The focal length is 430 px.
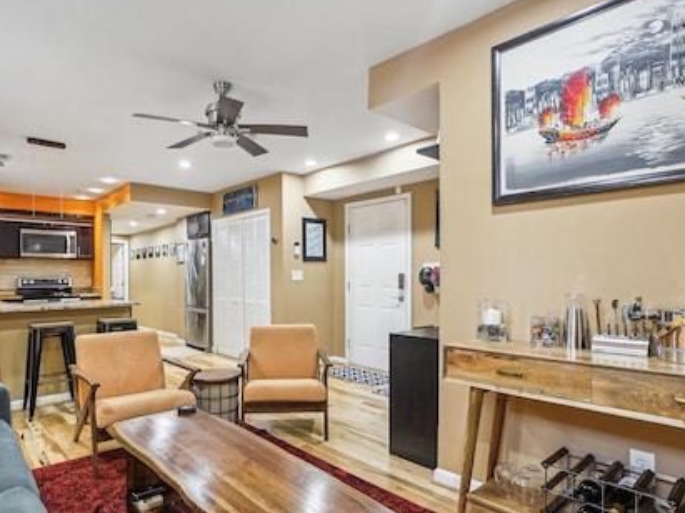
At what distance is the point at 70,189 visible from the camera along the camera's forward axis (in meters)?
6.33

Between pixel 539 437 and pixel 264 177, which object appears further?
pixel 264 177

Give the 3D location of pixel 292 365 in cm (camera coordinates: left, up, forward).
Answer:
(43, -92, 351)

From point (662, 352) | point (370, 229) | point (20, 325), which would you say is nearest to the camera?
point (662, 352)

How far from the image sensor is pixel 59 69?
2.79 metres

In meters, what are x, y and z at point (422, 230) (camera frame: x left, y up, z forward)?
(-0.91, 0.29, 5.24)

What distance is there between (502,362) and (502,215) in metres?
0.82

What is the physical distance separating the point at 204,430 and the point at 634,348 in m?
1.93

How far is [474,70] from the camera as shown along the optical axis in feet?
8.31

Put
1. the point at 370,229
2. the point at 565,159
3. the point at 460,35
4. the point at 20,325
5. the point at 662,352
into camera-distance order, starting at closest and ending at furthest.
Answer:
the point at 662,352 → the point at 565,159 → the point at 460,35 → the point at 20,325 → the point at 370,229

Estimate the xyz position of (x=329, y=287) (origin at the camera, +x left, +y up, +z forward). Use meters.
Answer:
(0.22, -0.46, 6.10)

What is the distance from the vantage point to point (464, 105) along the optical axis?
2.56 metres

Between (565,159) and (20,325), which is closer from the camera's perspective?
(565,159)

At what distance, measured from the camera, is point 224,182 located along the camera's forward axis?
20.3 feet

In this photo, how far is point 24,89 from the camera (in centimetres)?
305

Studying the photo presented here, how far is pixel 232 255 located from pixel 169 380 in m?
2.24

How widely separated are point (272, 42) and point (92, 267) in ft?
20.6

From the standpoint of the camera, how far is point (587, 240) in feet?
7.03

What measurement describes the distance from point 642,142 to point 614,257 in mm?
498

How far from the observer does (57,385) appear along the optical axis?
13.1 ft

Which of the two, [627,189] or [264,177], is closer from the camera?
[627,189]

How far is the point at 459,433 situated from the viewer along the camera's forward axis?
2.47 metres

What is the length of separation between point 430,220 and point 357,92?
85.2 inches
